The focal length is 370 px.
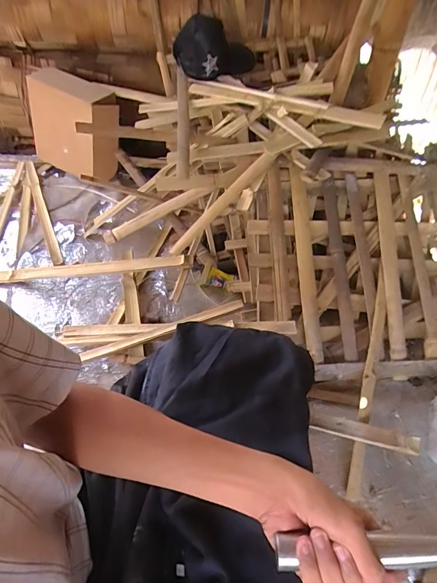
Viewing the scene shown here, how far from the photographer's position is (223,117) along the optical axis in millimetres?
944

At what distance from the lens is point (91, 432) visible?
38.2 cm

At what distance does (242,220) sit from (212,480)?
66.6 cm

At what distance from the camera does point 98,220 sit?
1.055 metres

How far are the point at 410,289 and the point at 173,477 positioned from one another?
74.0 cm

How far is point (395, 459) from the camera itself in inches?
27.62

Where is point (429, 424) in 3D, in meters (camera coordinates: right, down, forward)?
(0.417, 0.263, 0.729)

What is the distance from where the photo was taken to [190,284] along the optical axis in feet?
3.146

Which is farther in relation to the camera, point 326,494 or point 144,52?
point 144,52

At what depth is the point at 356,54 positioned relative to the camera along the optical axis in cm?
96.1

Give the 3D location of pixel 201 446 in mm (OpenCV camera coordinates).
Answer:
(-18, 164, 391)

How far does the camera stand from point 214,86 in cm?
99.6

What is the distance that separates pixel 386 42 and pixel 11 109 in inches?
45.66

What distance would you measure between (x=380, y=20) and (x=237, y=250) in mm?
785

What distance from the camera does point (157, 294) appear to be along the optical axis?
3.030ft

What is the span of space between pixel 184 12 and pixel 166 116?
0.461 m

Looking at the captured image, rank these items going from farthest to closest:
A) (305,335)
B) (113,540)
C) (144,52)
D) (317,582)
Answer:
(144,52) → (305,335) → (113,540) → (317,582)

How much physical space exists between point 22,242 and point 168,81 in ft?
2.321

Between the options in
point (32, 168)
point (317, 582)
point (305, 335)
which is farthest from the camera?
point (32, 168)

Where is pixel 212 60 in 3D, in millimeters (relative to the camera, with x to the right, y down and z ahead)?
(-17, -621, 994)

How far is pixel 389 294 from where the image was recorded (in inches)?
32.04

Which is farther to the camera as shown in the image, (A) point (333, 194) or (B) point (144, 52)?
(B) point (144, 52)
